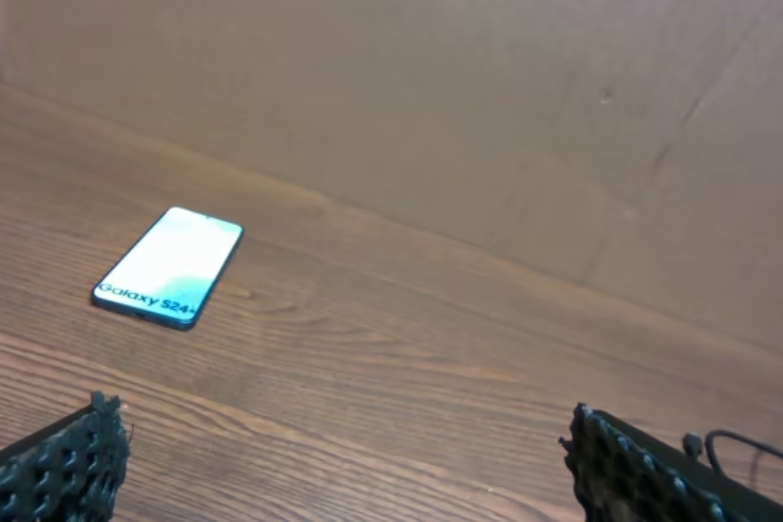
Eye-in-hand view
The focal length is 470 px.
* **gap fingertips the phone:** 295mm
